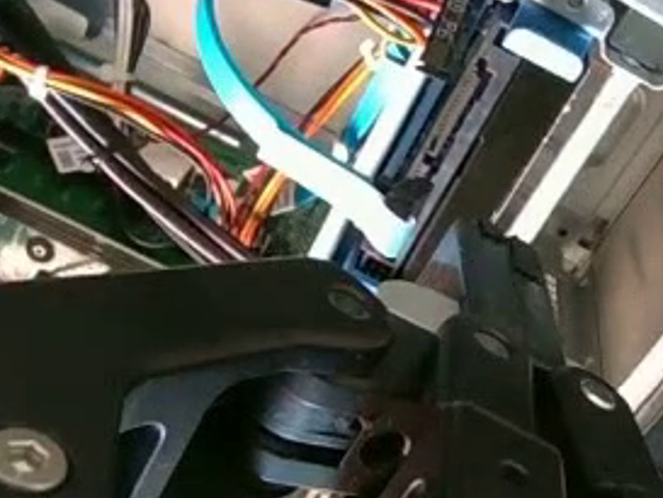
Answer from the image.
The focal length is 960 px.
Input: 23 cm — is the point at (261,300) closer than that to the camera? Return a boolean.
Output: true
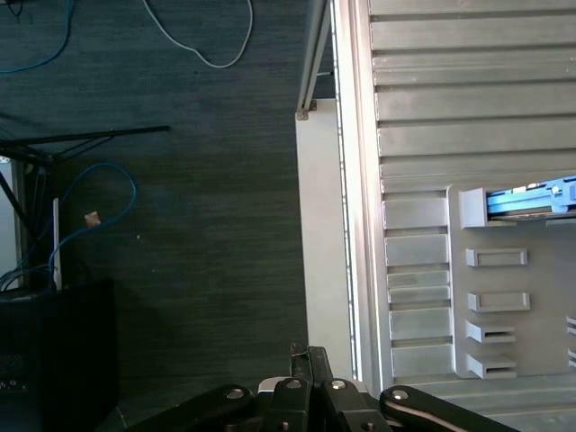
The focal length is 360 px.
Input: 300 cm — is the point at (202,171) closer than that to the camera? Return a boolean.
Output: true
